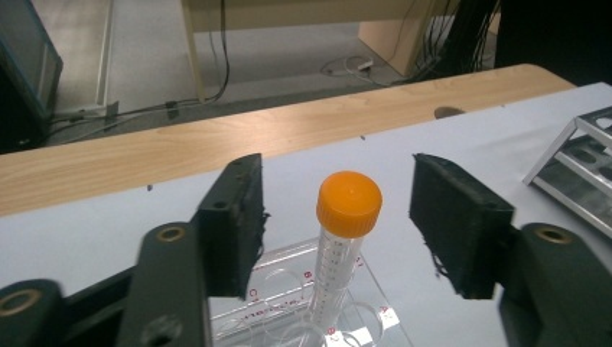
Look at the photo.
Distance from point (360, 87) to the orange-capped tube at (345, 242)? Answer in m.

1.73

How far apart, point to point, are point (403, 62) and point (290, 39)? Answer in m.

0.80

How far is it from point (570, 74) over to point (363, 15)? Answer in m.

0.86

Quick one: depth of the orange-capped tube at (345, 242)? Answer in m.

0.11

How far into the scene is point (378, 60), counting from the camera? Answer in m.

1.99

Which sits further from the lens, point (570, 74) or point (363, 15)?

point (363, 15)

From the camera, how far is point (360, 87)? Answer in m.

1.74

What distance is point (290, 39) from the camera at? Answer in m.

2.12

